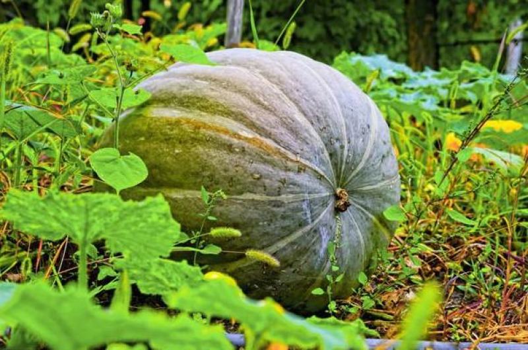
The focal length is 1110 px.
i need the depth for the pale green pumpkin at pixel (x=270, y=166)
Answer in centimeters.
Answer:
Estimated at 153.1 cm.
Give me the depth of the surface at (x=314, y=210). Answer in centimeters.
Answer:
Roughly 156.4 cm.
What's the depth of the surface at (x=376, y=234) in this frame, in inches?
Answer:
66.0 in.
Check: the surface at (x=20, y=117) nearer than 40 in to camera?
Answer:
no
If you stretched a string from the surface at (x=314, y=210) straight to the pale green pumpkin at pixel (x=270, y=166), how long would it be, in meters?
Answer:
0.095 m
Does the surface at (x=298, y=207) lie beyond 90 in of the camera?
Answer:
no
